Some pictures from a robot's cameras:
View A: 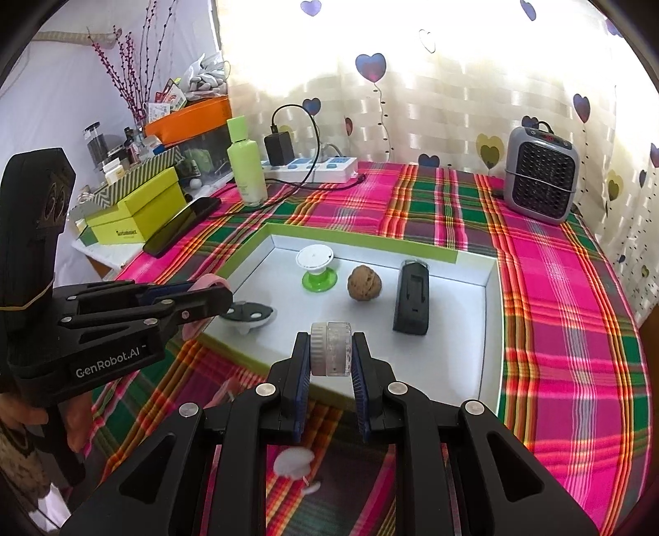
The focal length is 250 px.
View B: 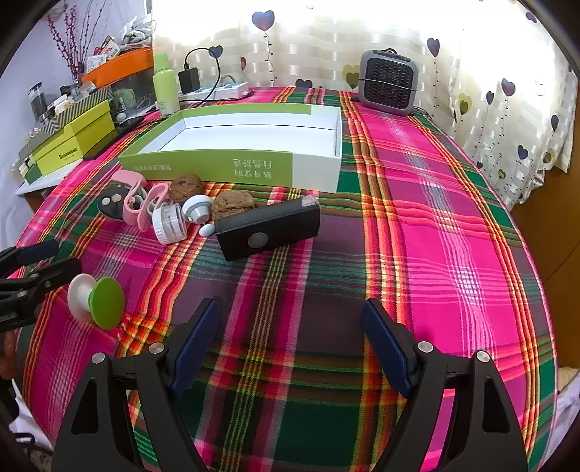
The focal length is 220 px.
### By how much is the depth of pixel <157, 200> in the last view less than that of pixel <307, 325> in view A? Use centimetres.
5.1cm.

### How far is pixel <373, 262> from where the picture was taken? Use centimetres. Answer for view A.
~24.6cm.

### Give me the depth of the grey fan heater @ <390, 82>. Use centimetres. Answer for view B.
~31.1cm.

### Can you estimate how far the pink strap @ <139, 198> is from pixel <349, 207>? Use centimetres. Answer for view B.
~18.4cm.

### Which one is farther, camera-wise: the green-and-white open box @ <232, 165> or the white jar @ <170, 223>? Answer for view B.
The green-and-white open box.

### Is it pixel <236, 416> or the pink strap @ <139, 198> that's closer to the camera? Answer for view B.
Pixel <236, 416>.

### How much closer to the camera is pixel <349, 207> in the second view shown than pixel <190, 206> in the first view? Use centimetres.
25.2cm.

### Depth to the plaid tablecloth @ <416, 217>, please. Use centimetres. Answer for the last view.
~16.5cm.

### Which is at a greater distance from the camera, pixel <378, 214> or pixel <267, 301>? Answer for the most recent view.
Pixel <378, 214>.

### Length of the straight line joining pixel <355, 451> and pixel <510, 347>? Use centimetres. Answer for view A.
~14.2cm.

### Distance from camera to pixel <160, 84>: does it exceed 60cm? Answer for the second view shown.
No.

